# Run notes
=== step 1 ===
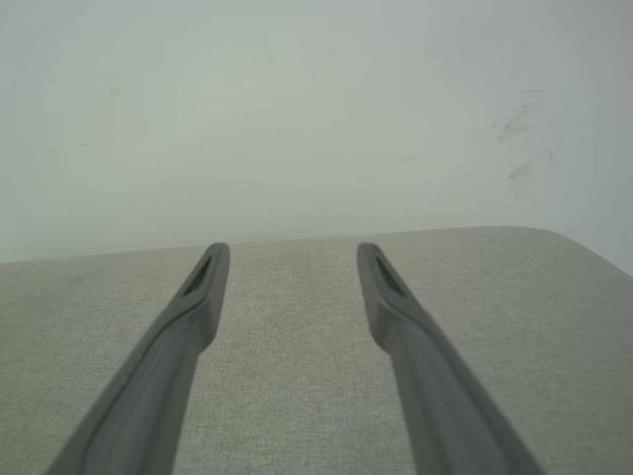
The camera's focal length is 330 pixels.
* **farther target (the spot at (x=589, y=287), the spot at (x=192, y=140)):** The spot at (x=192, y=140)
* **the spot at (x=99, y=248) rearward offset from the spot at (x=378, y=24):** 19.6 cm
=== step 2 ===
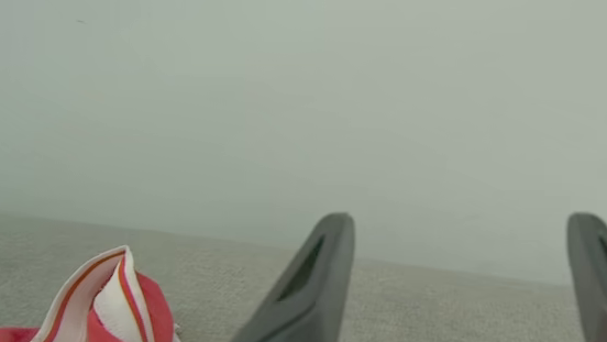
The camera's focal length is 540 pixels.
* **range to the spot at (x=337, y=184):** 67.5 cm
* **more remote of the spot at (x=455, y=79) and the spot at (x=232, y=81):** The spot at (x=232, y=81)
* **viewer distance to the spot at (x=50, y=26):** 74.2 cm
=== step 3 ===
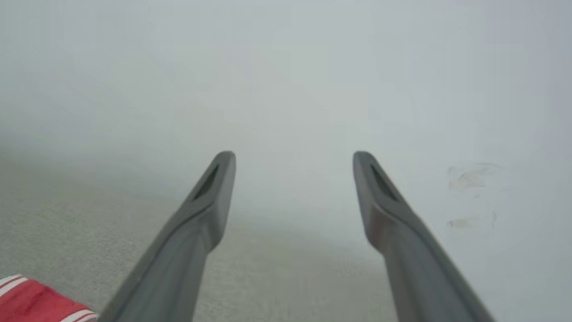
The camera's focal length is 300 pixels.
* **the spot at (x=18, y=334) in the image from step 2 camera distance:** 31.0 cm
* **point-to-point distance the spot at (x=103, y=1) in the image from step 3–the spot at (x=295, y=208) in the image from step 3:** 51.0 cm
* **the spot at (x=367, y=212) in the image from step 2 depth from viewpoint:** 67.1 cm
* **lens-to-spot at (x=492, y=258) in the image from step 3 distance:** 56.0 cm
